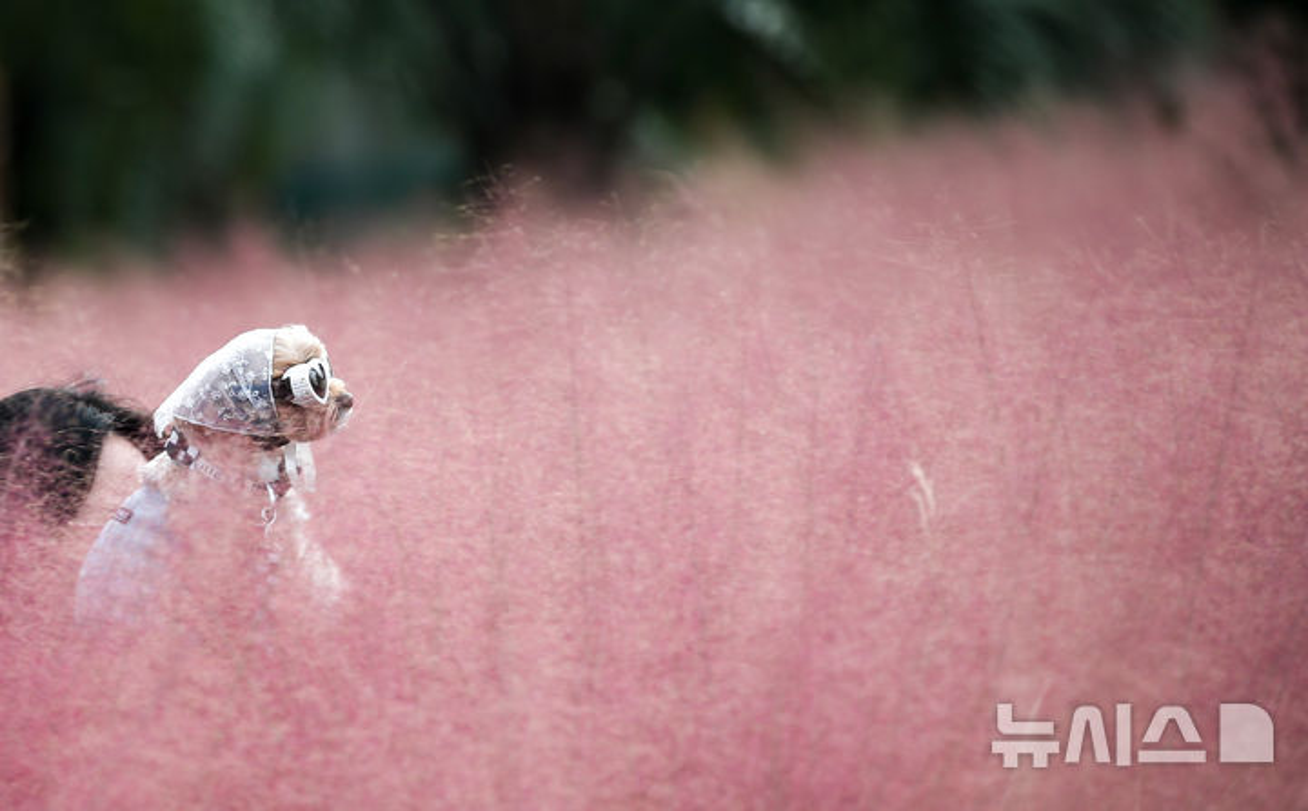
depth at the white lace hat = 6 ft.
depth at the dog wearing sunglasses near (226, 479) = 6 ft.
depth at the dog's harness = 6 ft.
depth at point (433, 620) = 5 ft.
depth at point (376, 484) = 6 ft.
